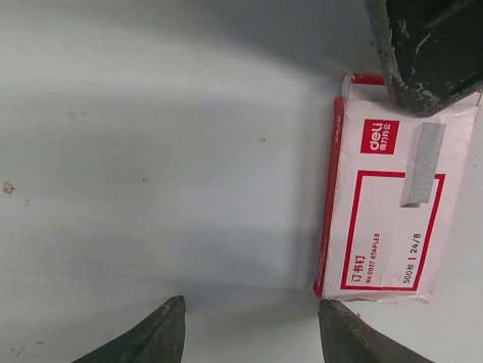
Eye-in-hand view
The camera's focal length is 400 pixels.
the staple box at (390, 208) depth value - 12 centimetres
required lateral move for the staple box at (390, 208) - right
